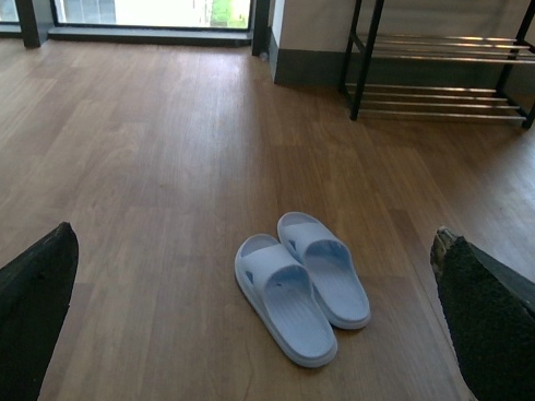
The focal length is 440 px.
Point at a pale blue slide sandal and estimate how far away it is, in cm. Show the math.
Pixel: (273, 282)
Opposite edges: (246, 239), (328, 362)
Size in pixels = √((328 − 246)² + (362 − 239)²) = 148 px
True size ≈ 24.2 cm
Distance = focal length × true size ÷ size in pixels = 440 × 24.2 ÷ 148 = 71.9 cm
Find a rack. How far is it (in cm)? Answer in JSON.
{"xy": [503, 52], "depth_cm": 127.8}
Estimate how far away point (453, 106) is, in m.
1.310
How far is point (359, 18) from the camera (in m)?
1.303
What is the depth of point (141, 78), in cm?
146.1
